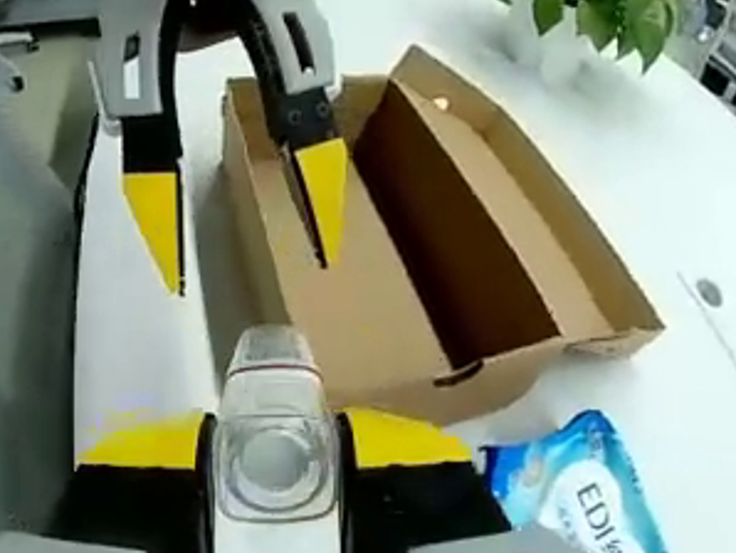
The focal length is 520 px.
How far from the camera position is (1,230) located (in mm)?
298

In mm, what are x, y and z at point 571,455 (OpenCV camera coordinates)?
(132, 117, 303)

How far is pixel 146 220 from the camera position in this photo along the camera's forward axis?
0.179 meters

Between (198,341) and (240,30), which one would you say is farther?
(198,341)

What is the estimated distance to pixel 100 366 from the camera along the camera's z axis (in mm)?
309

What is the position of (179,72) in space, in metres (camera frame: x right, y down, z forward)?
(-0.222, -0.240, 0.553)

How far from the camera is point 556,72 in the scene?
0.735 m

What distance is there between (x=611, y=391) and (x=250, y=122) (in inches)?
15.03

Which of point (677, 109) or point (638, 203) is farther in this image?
point (677, 109)

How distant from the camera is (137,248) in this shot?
1.242 ft

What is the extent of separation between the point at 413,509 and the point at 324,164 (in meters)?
0.148

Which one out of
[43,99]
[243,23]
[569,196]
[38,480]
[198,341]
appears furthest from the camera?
[43,99]

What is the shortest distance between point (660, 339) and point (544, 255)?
144mm

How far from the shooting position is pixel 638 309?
40.0 cm

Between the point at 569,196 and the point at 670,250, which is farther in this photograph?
the point at 670,250

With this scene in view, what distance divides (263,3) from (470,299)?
25.4 centimetres

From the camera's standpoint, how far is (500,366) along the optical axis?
27.9 cm

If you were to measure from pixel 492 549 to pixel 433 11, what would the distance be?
94.1 cm

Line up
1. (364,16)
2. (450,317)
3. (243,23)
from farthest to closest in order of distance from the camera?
1. (364,16)
2. (450,317)
3. (243,23)

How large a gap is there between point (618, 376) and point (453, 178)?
0.714ft

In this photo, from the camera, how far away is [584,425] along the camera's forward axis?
315 mm

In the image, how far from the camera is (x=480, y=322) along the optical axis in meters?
0.362

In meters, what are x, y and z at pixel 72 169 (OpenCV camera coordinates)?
(-0.966, -0.333, 1.487)
